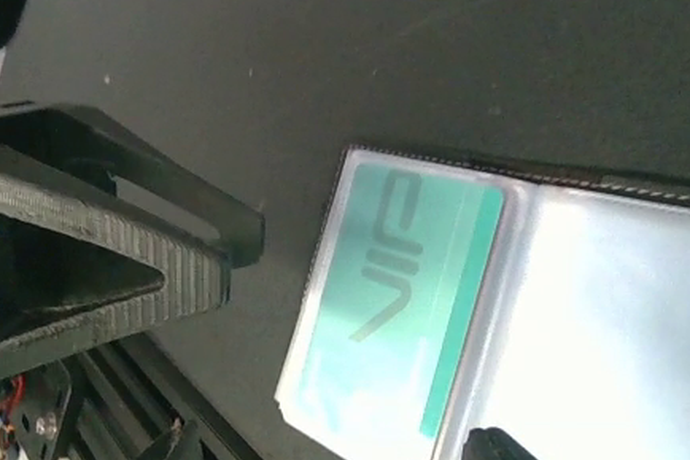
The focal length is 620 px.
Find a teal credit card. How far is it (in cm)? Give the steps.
Pixel: (401, 274)
Opposite edges: (346, 458), (429, 164)
Apparent size = sqrt((429 - 346)**2 + (458 - 164)**2) = 305 px
Physical size ~ 9.4 cm
Distance = focal length * physical size / apparent size = 620 * 9.4 / 305 = 19.1 cm
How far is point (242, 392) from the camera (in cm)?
25.5
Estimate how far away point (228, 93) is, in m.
0.294
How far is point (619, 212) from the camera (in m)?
0.150
